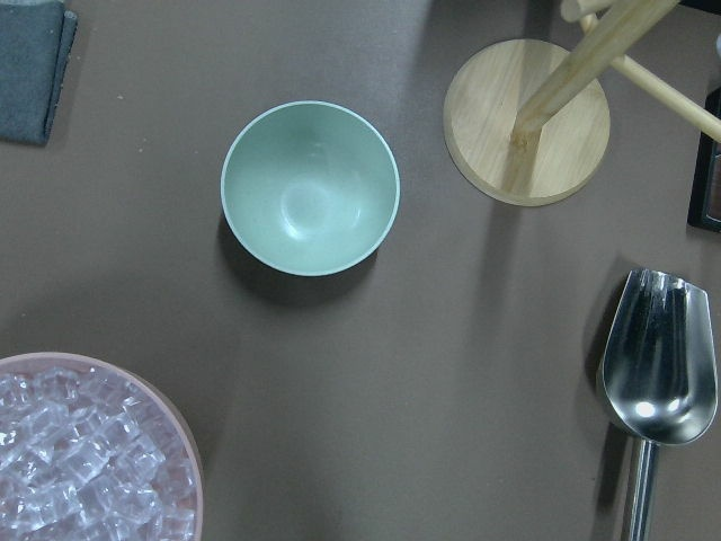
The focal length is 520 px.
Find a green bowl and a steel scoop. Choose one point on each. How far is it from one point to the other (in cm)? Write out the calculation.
Green bowl: pixel (311, 185), depth ~ 44.0 cm
Steel scoop: pixel (657, 371), depth ~ 42.9 cm
Difference in the image plane ~ 32.5 cm
Depth difference = 44.0 - 42.9 = 1.1 cm
Total distance = sqrt(difference in the image plane**2 + depth difference**2) = sqrt(32.5**2 + 1.1**2) = 32.5 cm
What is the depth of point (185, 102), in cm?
45.0
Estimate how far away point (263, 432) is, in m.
0.426
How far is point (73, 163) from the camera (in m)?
0.438
